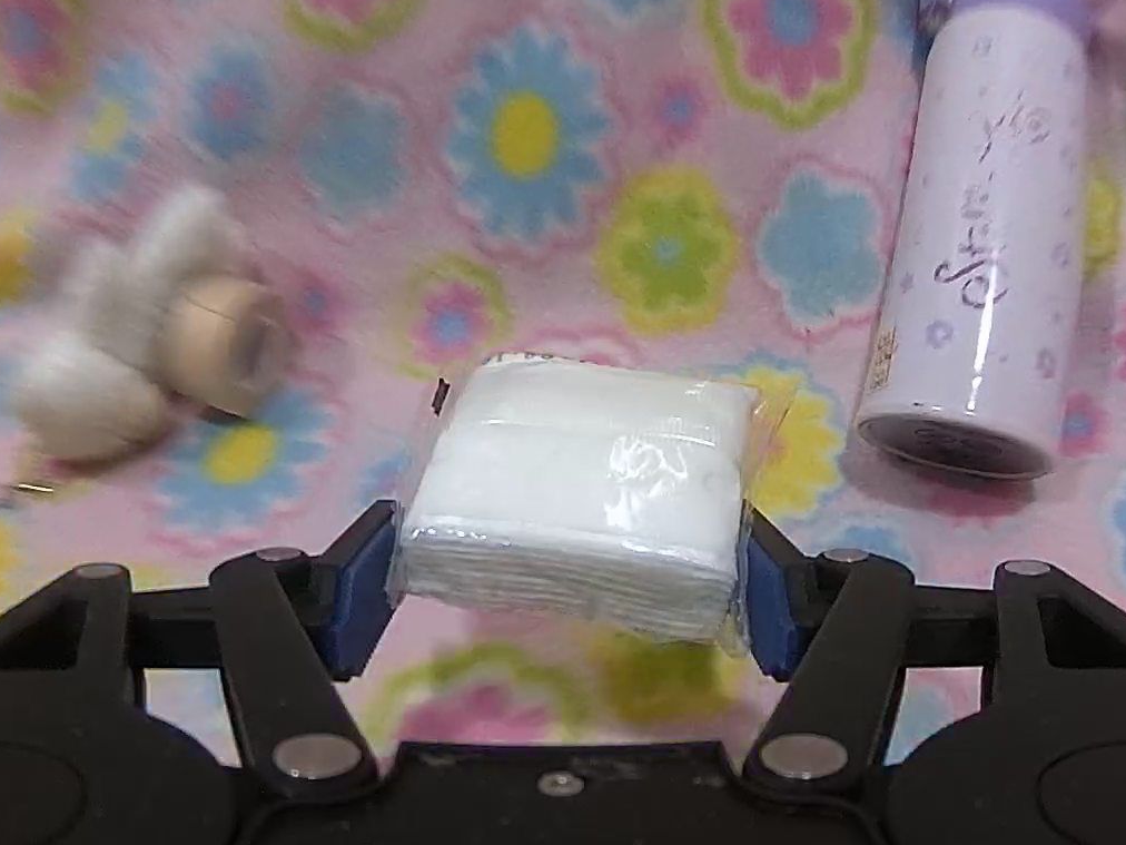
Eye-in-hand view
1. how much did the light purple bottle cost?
can't tell from a photo
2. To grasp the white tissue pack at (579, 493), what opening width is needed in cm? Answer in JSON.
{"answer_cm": 5.1}
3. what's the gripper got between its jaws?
a clear-wrapped pack of something white and layered
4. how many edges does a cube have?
a cube has 12 edges.
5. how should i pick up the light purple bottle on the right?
grip it around the middle, across its width
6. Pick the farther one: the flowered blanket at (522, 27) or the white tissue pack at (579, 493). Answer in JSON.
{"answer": "flowered blanket"}
